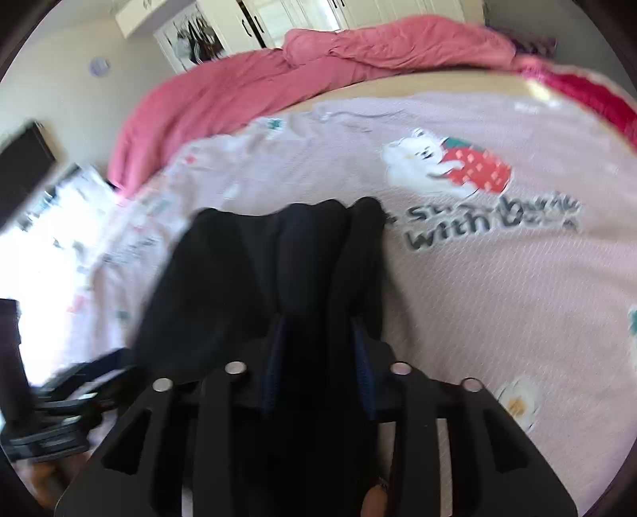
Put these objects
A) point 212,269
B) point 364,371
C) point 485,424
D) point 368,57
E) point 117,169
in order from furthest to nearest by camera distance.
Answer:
point 117,169, point 368,57, point 212,269, point 364,371, point 485,424

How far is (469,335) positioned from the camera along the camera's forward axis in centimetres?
12.4

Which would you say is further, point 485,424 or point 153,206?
point 153,206

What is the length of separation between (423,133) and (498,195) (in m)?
0.153

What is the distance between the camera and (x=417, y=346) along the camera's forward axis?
0.441 ft

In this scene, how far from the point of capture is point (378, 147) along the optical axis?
0.980 feet

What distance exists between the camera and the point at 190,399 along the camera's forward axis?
0.206 ft

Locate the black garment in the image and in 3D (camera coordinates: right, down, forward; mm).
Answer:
(278,254), at (-25, -4, 157)

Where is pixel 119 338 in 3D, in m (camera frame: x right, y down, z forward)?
(-0.282, 0.110, 0.251)

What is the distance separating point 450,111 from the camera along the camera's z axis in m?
0.291

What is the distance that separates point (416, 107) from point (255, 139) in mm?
342

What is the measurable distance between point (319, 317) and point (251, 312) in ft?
0.166

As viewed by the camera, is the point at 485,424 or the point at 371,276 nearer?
the point at 485,424

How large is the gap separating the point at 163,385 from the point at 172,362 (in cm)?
10.1

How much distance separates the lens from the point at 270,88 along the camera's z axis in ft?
2.297

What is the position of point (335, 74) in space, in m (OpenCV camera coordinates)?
(0.064, -0.646, 0.663)

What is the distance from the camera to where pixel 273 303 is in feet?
0.478

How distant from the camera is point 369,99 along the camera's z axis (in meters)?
0.373
